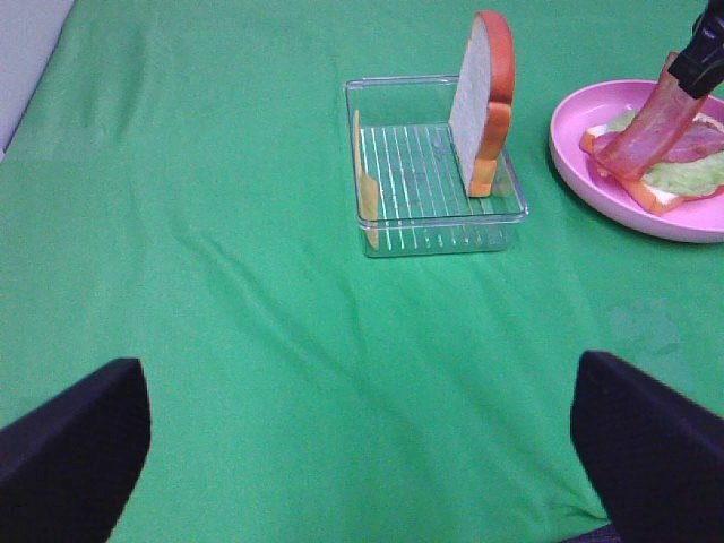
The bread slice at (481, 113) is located 14.6 inches from the end effector's fingertips.
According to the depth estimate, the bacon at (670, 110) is 17.8 inches from the camera.
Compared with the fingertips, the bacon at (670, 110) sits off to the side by 10.0 inches to the right.
